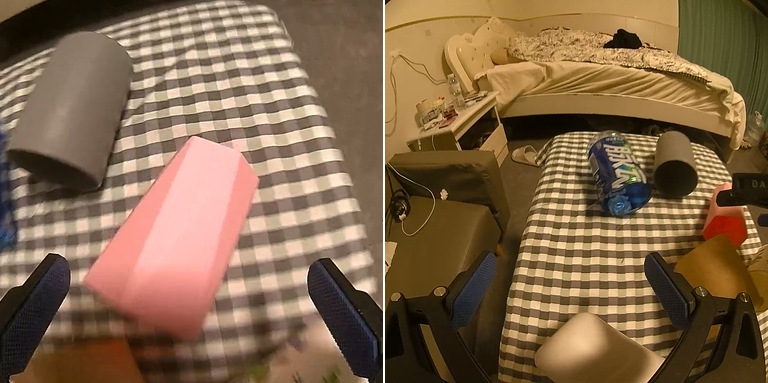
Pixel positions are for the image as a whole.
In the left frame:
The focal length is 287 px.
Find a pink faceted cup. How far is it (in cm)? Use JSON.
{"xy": [176, 248], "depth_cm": 12.2}
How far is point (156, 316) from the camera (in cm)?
10.9
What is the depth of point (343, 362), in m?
0.094
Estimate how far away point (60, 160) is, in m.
0.146
